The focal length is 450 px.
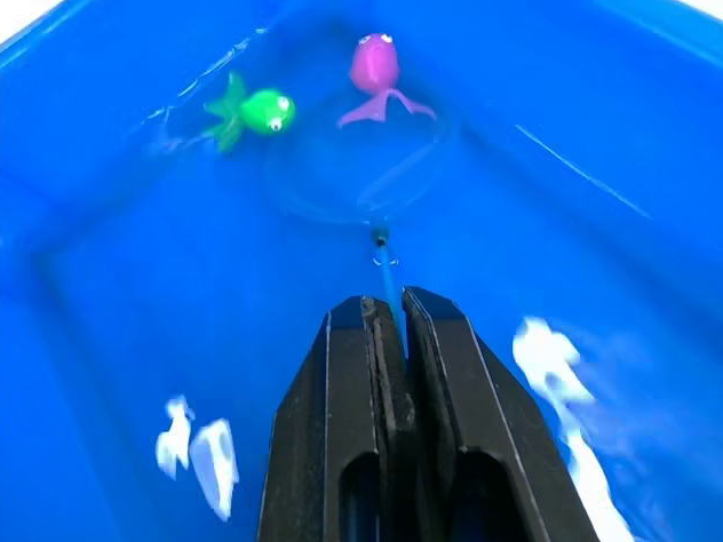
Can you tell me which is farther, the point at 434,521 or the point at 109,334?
the point at 109,334

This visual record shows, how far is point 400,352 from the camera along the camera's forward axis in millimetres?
75

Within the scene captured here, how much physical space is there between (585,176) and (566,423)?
0.233 feet

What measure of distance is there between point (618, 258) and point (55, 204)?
0.672ft

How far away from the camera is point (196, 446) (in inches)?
5.10

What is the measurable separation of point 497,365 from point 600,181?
0.289 ft

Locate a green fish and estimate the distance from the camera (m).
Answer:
(260, 111), 0.171 m

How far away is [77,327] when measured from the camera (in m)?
0.161

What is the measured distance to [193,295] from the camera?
0.156 metres

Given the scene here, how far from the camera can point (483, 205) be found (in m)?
0.142

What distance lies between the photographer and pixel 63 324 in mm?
161

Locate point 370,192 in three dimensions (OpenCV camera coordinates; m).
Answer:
(0.003, -0.026, 0.148)

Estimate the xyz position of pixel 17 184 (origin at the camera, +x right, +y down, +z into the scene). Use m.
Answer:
(-0.130, -0.033, 0.166)

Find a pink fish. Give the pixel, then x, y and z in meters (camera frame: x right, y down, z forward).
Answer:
(378, 71), at (0.007, -0.080, 0.178)

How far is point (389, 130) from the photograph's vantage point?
0.534 feet

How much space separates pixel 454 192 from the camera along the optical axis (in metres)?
0.144

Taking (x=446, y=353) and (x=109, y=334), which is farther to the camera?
(x=109, y=334)

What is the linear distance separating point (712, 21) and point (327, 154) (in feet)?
0.370
